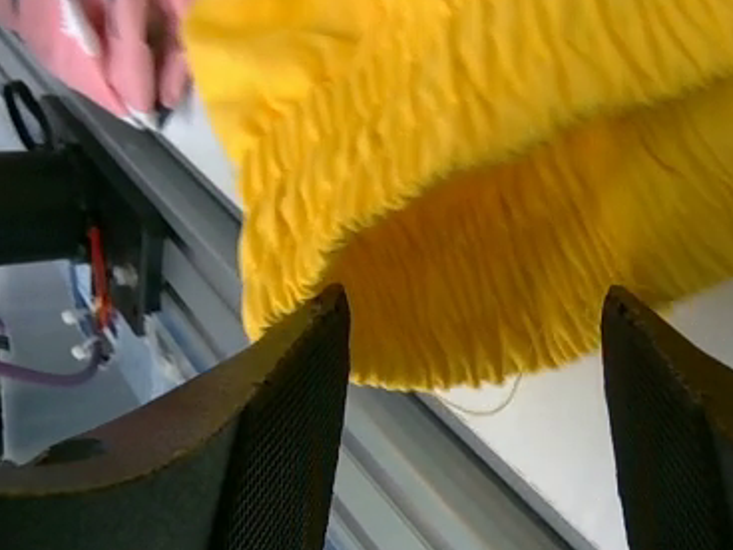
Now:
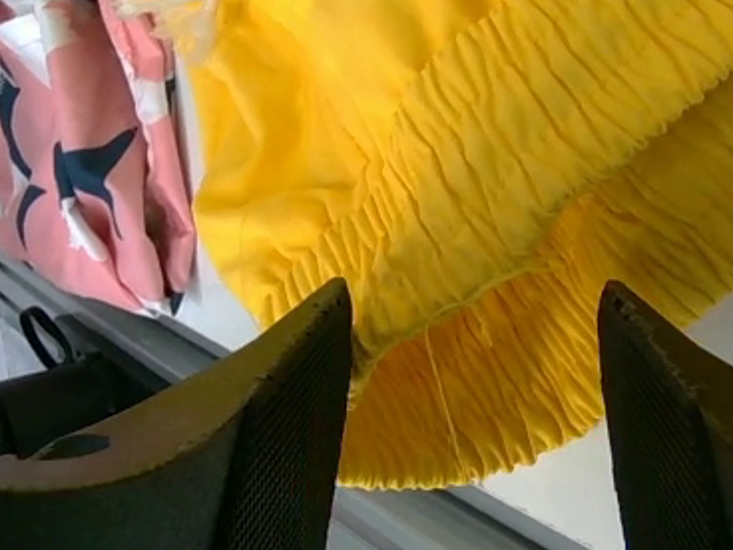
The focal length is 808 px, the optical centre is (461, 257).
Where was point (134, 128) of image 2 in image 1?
out of view
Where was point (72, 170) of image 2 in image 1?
out of view
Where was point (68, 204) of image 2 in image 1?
out of view
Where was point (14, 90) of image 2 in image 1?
out of view
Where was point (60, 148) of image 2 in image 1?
out of view
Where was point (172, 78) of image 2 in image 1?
out of view
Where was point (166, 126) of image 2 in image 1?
out of view
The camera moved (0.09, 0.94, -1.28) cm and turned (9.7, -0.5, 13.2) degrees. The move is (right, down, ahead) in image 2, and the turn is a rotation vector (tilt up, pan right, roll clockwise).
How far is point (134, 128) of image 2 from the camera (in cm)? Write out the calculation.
Match in image 1: out of view, so can't triangulate
Depth by eye ≈ 36.1 cm
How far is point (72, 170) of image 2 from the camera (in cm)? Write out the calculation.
Match in image 1: out of view, so can't triangulate
Depth by eye ≈ 35.2 cm
